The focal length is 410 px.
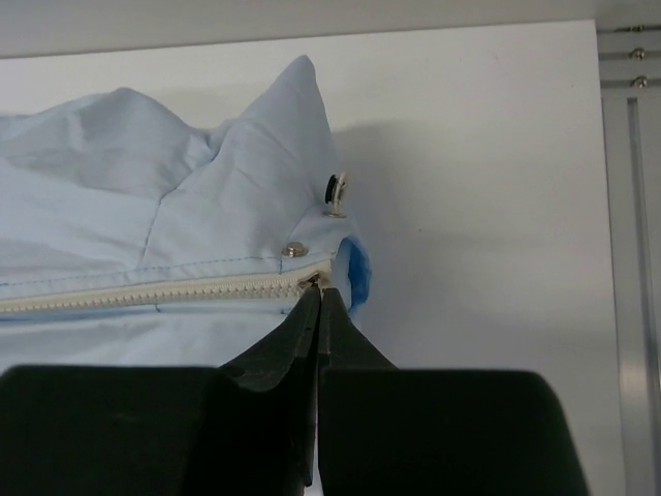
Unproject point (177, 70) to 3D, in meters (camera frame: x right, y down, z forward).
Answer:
(-0.178, -0.191, 0.440)

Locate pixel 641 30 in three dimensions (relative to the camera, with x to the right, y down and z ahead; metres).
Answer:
(0.271, -0.193, 0.360)

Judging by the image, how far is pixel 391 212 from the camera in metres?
0.362

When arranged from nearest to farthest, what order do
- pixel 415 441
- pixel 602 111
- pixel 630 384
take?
1. pixel 415 441
2. pixel 630 384
3. pixel 602 111

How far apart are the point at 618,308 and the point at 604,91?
190 millimetres

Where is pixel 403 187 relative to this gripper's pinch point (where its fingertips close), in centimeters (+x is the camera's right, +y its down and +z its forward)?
(6.3, -7.1, 21.6)

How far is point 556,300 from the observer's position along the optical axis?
12.73 inches

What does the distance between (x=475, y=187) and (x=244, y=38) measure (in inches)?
11.43

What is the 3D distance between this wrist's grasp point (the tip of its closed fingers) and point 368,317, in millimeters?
203

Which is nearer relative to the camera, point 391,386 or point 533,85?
point 391,386

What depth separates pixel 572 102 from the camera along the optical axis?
13.92 inches

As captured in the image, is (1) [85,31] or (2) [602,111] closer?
(2) [602,111]

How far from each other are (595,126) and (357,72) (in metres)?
0.220

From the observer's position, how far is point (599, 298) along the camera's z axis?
31.7cm

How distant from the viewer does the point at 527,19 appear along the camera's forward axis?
1.226ft

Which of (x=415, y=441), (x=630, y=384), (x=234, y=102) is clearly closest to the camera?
(x=415, y=441)

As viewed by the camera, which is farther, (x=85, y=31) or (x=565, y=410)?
(x=85, y=31)

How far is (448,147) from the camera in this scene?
1.200ft

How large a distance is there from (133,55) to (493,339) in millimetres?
480

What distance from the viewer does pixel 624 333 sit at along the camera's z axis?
31.4 centimetres

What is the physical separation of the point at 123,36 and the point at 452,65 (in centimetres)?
35.6

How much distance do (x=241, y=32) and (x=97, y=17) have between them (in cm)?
14.7

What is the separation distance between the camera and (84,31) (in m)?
0.438

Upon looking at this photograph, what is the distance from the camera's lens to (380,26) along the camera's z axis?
399 mm

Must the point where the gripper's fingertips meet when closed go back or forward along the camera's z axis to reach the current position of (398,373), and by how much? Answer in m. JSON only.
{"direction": "back", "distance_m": 0.116}

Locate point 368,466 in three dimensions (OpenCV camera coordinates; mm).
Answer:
(2, 16, 29)

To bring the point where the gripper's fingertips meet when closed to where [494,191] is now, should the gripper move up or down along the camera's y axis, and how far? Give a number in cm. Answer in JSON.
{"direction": "up", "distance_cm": 6.5}
